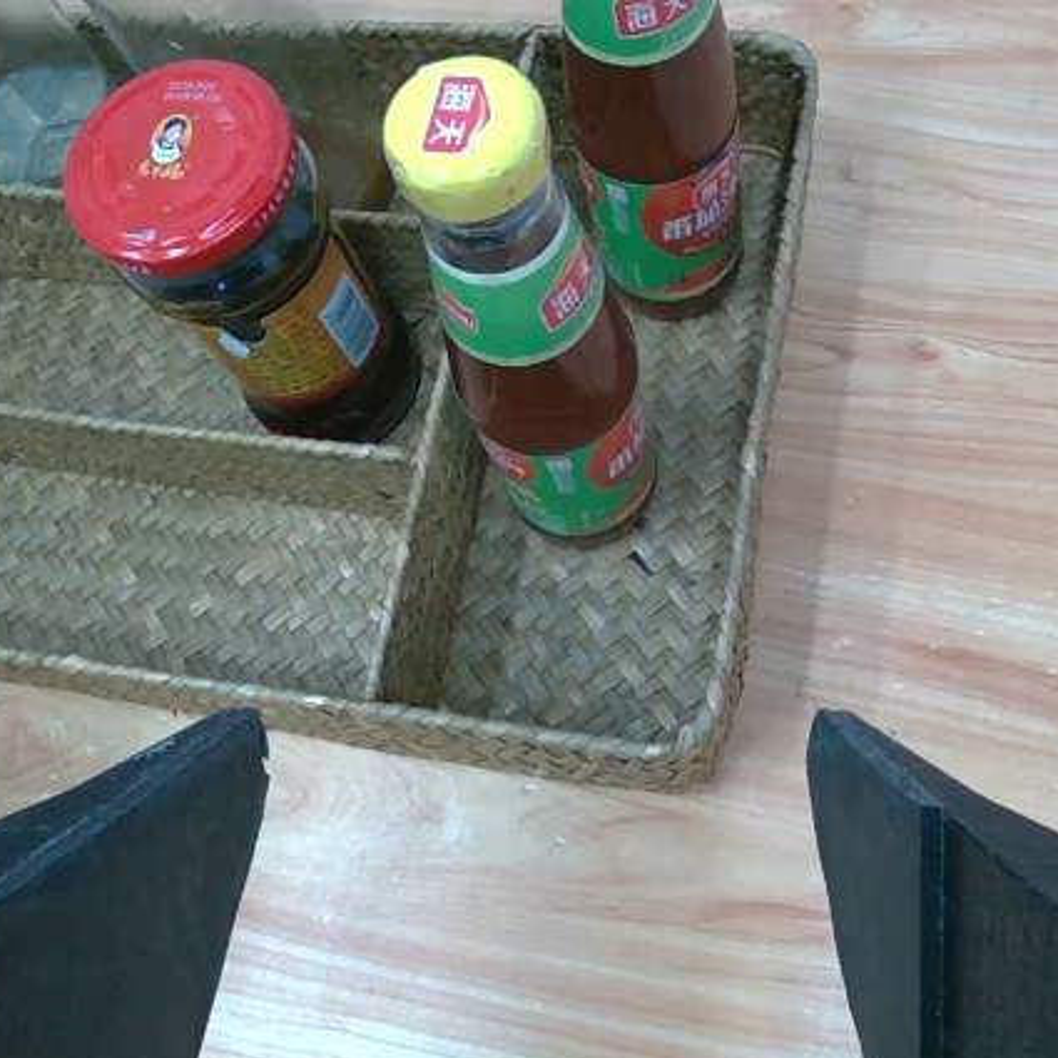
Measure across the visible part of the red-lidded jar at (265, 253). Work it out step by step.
Physical span ≈ 14.0 cm
Edges: (112, 94), (410, 405)
Span in pixels = √((410 − 112)² + (405 − 94)²) = 431 px
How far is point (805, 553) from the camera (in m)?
0.372
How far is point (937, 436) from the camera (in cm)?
37.7
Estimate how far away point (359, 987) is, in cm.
35.1
